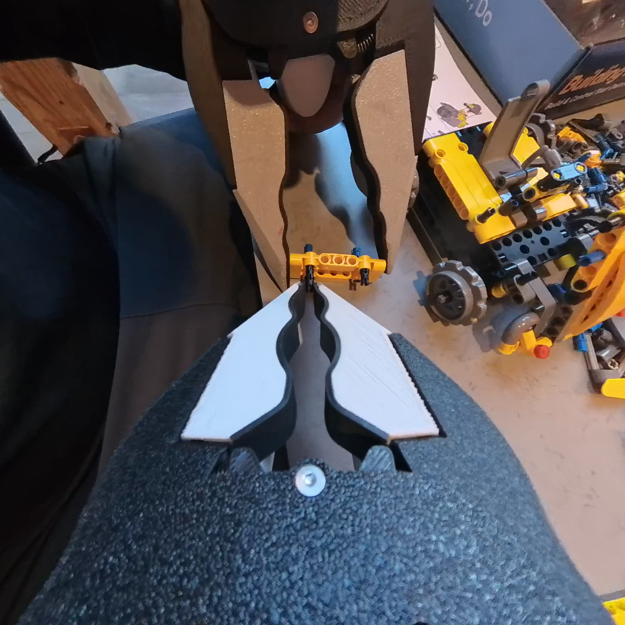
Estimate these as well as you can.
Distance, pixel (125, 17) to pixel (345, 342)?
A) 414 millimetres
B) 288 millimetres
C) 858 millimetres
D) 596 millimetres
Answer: B
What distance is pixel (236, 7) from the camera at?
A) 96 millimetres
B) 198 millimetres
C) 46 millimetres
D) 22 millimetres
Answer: A
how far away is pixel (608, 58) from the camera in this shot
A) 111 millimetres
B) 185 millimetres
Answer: B
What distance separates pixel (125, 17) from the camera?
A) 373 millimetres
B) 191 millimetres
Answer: B
